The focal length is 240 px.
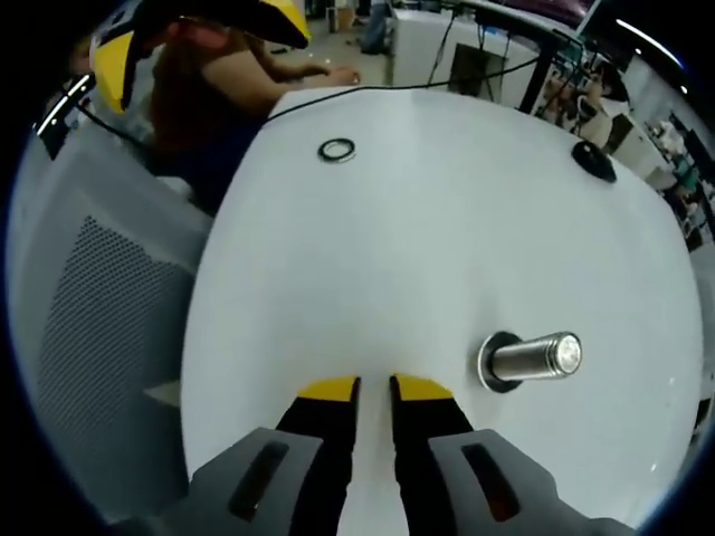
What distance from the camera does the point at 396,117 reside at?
0.219 m

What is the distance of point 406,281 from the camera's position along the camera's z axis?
0.478 feet

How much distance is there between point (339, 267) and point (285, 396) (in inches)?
3.44

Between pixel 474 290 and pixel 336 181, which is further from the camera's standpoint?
pixel 336 181

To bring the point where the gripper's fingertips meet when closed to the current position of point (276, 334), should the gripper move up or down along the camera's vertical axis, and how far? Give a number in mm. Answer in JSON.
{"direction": "up", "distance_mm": 24}

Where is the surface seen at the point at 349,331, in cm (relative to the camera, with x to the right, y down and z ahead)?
(-1.0, 3.4, 13.4)

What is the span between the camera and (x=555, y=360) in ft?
0.204

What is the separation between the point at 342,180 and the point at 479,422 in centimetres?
19.9

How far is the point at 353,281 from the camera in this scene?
0.480ft

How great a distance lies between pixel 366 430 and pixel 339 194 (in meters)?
0.162

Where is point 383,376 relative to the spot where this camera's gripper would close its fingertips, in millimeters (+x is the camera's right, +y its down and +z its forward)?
(6, -3, -2)

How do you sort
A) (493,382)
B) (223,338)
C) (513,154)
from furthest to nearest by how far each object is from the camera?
(513,154)
(223,338)
(493,382)

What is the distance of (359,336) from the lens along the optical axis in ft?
0.436

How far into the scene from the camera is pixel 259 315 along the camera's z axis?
139mm

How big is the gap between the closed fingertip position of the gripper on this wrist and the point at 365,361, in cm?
1.3

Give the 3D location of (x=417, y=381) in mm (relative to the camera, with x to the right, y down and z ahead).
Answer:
(24, 51, 101)

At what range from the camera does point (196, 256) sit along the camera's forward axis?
0.167 metres

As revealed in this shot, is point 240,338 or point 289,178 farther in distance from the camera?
point 289,178

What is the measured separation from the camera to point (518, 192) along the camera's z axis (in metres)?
0.177

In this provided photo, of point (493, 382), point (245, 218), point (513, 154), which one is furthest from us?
point (513, 154)

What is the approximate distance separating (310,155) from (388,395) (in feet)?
0.663

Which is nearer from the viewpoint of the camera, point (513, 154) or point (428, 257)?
point (428, 257)

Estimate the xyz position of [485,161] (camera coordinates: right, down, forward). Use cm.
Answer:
(11.7, -10.9, 19.2)

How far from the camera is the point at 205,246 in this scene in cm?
17.2

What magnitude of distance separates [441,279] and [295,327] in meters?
0.096

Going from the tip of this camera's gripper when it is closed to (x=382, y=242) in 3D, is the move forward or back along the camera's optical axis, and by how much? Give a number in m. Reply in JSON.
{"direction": "forward", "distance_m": 0.031}
